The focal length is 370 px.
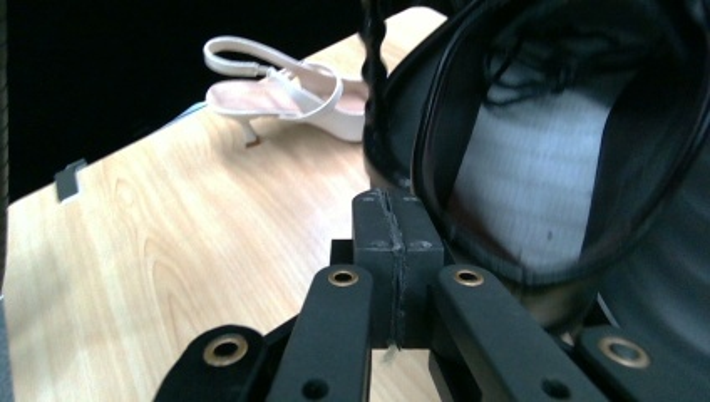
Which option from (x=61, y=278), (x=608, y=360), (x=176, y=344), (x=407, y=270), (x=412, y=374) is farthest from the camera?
(x=61, y=278)

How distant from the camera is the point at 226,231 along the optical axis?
34.1 centimetres

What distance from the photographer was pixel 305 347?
55 millimetres

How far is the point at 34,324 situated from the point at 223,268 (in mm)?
163

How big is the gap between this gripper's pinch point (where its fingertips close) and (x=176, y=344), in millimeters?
251

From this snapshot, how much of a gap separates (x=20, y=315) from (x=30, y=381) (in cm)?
6.4

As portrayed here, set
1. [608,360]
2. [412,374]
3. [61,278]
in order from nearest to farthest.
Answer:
[608,360]
[412,374]
[61,278]

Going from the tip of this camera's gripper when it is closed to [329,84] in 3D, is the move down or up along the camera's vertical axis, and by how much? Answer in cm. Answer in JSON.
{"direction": "up", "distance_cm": 12.8}

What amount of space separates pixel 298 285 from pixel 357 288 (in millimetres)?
245

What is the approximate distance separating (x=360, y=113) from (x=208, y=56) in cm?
14.8

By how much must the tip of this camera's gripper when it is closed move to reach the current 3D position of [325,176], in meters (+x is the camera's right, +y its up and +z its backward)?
(-0.037, 0.031, -0.256)

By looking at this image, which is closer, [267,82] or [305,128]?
[267,82]

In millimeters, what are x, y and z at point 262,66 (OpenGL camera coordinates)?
(-85, 124, -334)

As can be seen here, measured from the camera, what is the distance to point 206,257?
32.7 centimetres

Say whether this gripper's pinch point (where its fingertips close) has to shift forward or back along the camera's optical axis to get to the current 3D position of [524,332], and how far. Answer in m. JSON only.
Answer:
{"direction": "back", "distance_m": 0.055}

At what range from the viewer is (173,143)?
1.374 feet

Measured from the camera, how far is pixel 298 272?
310mm

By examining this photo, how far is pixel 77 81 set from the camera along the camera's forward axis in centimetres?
57.8

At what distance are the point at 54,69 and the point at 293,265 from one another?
54.6 centimetres

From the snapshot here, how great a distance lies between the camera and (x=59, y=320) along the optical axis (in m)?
0.305

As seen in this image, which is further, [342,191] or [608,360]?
[342,191]

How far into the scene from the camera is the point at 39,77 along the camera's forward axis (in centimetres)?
55.4

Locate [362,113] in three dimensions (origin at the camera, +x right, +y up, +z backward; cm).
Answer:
(0.8, 8.8, -36.6)

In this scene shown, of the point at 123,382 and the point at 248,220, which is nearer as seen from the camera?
the point at 123,382

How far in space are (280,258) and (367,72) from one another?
176mm

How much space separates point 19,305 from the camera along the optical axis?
0.317 metres

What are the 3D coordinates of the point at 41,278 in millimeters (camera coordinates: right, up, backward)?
(-287, -72, -331)
